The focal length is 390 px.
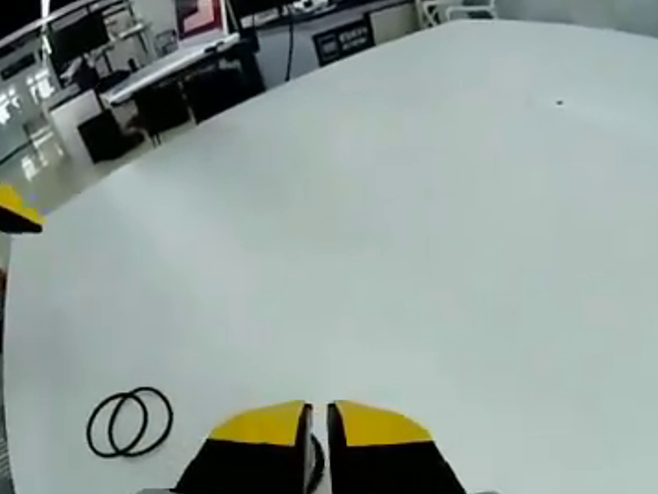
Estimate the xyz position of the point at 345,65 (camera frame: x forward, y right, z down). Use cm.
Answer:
(66.6, 3.2, -33.5)

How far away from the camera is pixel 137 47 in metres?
3.252

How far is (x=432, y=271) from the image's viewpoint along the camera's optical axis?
0.735 feet

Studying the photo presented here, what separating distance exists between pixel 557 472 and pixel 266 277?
0.662 ft

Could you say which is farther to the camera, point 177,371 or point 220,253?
point 220,253

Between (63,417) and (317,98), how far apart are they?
0.500m

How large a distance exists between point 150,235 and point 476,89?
1.349 feet

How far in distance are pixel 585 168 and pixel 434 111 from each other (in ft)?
0.631

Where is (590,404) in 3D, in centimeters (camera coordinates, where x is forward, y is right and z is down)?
(13.5, 11.5, 7.3)

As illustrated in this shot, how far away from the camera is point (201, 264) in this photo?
0.278m

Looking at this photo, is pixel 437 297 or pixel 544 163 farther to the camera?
pixel 544 163

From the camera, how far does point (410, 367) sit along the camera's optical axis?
17.8 centimetres

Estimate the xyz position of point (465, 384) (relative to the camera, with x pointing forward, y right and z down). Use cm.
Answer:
(16.4, 6.2, 6.4)

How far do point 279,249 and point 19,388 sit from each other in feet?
0.748

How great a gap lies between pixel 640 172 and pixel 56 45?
352.2cm

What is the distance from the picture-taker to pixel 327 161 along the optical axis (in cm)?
36.4

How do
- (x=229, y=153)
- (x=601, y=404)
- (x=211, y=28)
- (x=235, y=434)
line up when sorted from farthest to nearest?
(x=211, y=28) → (x=229, y=153) → (x=601, y=404) → (x=235, y=434)

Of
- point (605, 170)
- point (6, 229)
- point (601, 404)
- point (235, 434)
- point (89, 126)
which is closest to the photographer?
point (235, 434)

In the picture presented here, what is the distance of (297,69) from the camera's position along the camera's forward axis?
1.858 meters

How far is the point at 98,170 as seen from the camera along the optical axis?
9.048ft

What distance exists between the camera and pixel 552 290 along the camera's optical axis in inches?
7.46

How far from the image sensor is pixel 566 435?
5.08 inches

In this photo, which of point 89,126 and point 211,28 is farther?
point 89,126
